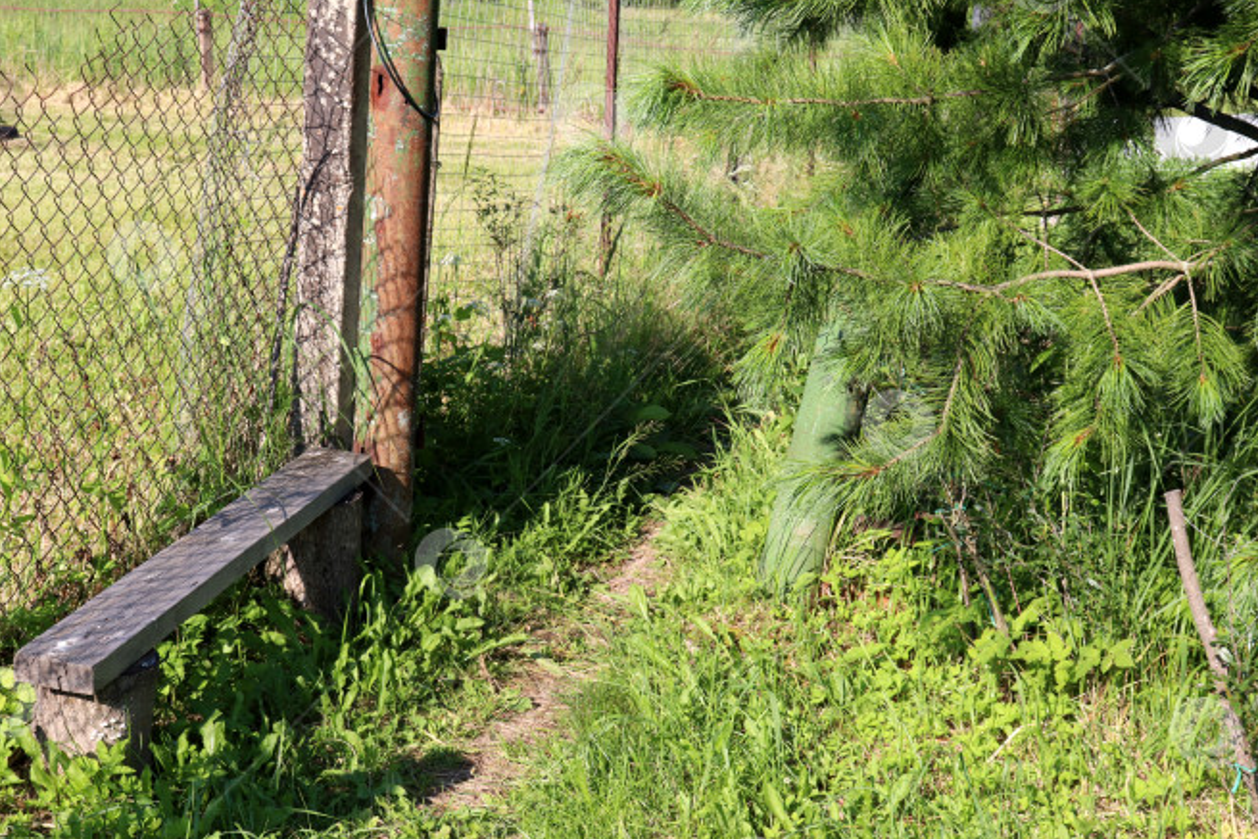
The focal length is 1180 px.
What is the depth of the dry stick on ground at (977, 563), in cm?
294.3
